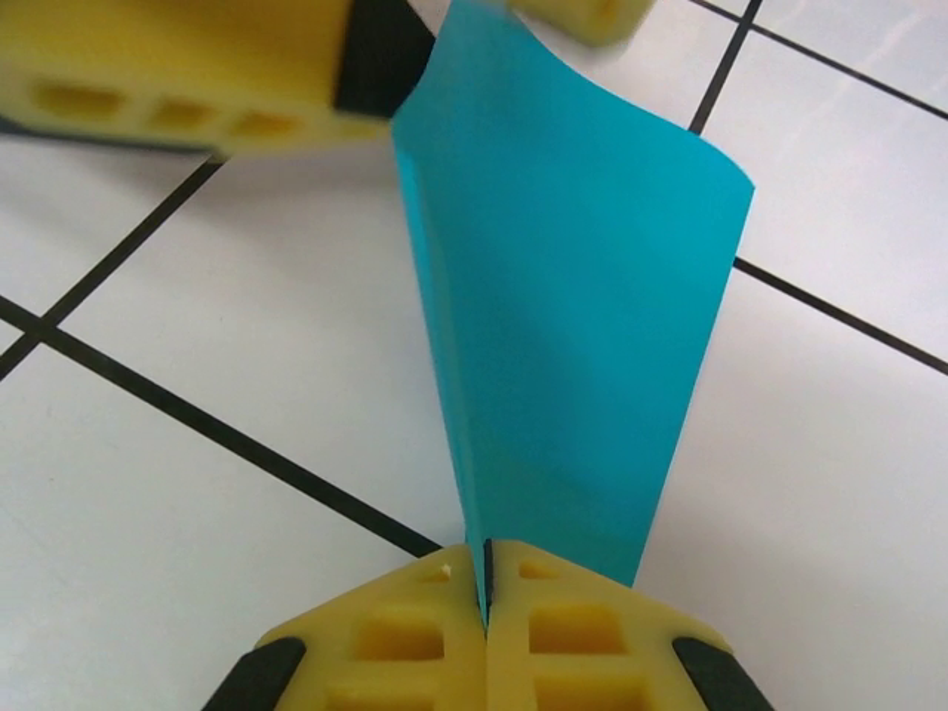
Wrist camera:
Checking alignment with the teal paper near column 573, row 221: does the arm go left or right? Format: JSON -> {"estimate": "right"}
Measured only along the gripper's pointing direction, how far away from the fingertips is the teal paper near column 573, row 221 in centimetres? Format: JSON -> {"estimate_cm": 7.3}
